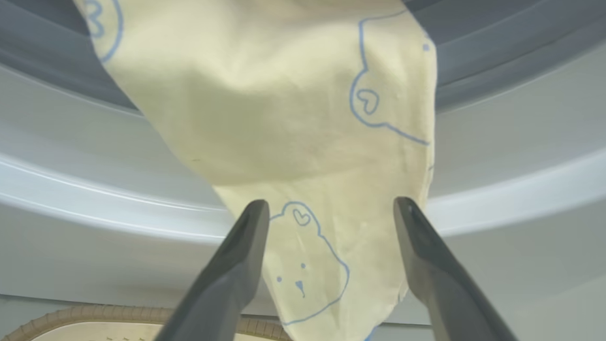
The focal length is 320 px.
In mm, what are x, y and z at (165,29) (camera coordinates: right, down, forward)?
(-41, -42, 94)

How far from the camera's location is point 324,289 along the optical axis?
0.16 metres

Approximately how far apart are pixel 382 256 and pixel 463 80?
87mm

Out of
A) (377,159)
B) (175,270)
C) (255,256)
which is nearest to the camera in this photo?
(255,256)

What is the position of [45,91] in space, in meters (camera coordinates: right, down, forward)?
(-0.101, -0.031, 0.126)

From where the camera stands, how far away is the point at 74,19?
0.11 metres

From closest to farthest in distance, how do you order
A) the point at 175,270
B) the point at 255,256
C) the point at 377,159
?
the point at 255,256 < the point at 377,159 < the point at 175,270

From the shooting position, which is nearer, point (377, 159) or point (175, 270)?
point (377, 159)

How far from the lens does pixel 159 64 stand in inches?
3.76

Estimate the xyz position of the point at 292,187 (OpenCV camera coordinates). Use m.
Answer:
(-0.005, 0.007, 0.141)

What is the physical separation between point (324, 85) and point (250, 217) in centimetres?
4.9

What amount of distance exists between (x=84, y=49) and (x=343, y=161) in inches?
3.93

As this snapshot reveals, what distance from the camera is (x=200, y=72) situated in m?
0.10

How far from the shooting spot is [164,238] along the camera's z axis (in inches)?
7.31

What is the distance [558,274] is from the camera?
22.5cm

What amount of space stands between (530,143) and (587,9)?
6.3 centimetres

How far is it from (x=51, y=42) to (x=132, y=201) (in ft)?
0.31

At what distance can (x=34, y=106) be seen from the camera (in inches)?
5.23

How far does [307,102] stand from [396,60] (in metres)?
0.03

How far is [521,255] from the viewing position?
0.19m

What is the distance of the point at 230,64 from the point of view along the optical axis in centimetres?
9.8

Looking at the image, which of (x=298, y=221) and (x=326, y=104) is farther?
(x=298, y=221)
